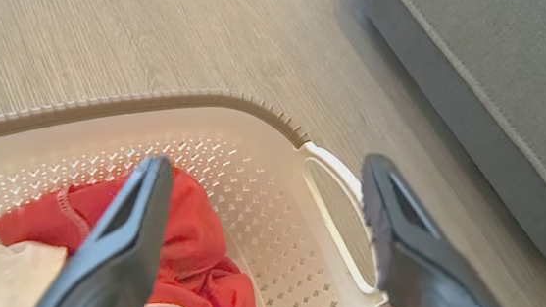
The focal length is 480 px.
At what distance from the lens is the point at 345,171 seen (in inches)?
12.41

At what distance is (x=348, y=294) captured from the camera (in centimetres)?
32.1

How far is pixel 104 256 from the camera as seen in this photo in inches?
3.15

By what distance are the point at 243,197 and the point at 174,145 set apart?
0.070 meters

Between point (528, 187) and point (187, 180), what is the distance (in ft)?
1.160

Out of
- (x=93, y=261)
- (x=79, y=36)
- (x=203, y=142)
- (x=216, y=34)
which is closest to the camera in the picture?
(x=93, y=261)

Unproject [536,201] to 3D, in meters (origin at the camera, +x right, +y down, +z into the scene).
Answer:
(0.270, 0.049, 0.492)

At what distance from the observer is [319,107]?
574 millimetres

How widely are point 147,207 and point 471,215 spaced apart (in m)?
0.549

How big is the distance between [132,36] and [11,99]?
144mm

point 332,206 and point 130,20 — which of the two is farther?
point 130,20

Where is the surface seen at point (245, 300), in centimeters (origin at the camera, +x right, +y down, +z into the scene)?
(-2.0, 10.6, 36.2)

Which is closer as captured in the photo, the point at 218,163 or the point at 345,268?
the point at 345,268

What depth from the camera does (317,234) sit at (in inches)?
13.39

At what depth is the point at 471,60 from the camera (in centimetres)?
49.1

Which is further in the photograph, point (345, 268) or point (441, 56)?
point (441, 56)

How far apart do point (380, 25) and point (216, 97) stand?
348 millimetres

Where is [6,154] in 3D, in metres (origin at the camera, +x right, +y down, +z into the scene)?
(-0.158, 0.000, 0.288)

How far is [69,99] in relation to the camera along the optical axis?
0.465 m

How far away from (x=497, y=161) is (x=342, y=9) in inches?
12.00

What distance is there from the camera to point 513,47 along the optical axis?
0.450m

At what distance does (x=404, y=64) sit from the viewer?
0.599 metres

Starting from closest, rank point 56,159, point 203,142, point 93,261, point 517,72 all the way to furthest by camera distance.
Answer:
point 93,261
point 56,159
point 203,142
point 517,72
